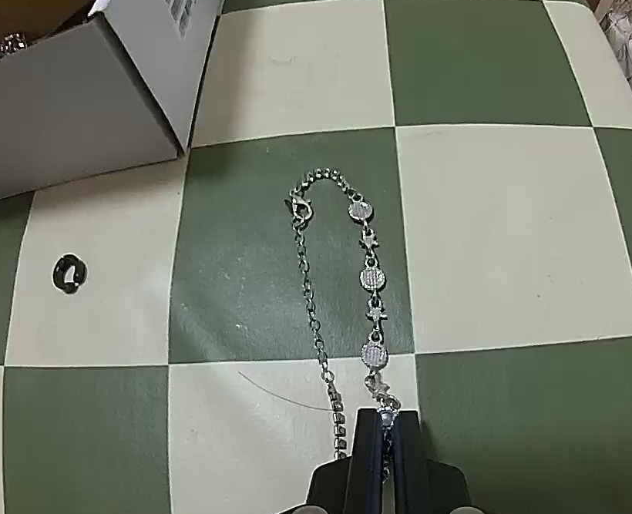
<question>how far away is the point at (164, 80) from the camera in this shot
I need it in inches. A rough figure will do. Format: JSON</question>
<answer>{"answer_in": 6}</answer>
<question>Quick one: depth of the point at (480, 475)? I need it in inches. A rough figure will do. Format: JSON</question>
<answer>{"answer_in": 4}</answer>
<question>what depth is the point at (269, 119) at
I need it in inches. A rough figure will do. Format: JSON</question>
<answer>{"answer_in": 7}</answer>
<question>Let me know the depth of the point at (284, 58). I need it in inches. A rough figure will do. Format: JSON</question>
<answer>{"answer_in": 7}</answer>
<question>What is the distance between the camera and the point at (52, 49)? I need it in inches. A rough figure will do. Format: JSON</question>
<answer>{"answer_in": 4}</answer>
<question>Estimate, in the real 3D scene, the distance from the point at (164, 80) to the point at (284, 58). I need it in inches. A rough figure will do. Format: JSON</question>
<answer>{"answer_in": 2}</answer>
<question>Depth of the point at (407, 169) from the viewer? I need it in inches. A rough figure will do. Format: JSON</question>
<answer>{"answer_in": 6}</answer>
